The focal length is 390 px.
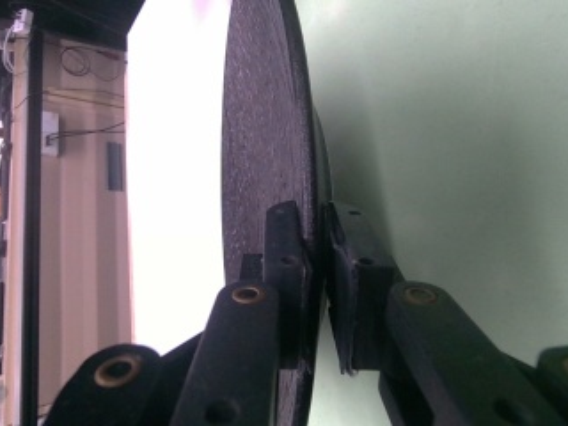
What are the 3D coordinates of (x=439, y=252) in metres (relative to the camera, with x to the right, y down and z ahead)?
(0.072, 0.019, 0.182)

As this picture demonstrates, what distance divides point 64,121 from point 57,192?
0.30 meters

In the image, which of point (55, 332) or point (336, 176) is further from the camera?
point (55, 332)

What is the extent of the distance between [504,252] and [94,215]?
65.24 inches

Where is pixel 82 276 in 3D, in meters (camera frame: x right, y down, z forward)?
(-0.788, 0.246, 1.478)

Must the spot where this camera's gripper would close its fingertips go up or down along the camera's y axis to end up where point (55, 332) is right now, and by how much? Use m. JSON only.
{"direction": "down", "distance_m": 0.429}

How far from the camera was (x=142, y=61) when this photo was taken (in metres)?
0.55

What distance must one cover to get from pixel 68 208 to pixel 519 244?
1.65m

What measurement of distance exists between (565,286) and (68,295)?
1.61 metres

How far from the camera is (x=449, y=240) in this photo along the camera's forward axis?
178mm

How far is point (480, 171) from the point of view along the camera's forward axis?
0.552ft

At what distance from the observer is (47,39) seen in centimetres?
149.0

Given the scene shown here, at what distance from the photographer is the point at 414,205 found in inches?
7.59

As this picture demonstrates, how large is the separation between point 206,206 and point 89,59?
5.204 ft

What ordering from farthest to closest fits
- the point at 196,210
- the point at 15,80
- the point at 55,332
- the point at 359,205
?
the point at 15,80
the point at 55,332
the point at 196,210
the point at 359,205

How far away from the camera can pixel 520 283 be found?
0.506 ft

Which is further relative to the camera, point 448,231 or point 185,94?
point 185,94

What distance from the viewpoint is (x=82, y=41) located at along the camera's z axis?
1.43m

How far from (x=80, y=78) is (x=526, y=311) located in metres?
1.83

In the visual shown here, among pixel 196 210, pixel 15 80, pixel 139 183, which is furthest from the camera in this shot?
pixel 15 80

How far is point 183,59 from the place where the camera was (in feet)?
1.45

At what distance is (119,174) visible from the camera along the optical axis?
1.66 m

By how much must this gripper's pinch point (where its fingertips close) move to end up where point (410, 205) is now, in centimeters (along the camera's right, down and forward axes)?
(5.7, -1.2, 8.1)

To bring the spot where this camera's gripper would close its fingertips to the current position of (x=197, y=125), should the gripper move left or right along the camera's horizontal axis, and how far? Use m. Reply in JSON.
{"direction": "left", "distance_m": 0.098}

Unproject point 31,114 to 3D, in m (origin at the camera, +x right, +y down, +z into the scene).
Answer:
(-0.920, -0.358, 1.366)

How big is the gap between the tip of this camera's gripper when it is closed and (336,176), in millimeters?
128

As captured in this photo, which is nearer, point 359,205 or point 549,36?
point 549,36
